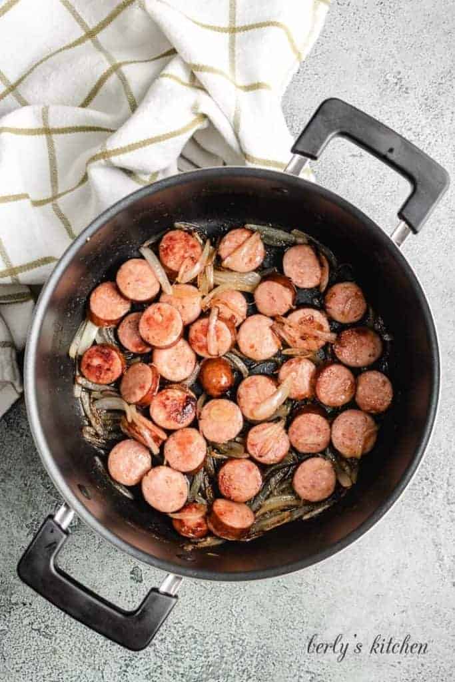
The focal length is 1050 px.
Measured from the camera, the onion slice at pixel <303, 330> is 29 in away.
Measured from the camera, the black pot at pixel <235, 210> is 29 in away.
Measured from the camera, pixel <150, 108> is 27 in away.
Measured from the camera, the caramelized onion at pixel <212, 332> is 29 in away.
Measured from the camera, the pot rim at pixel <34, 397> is 27 in away.
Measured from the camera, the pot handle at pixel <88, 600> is 25 in away.
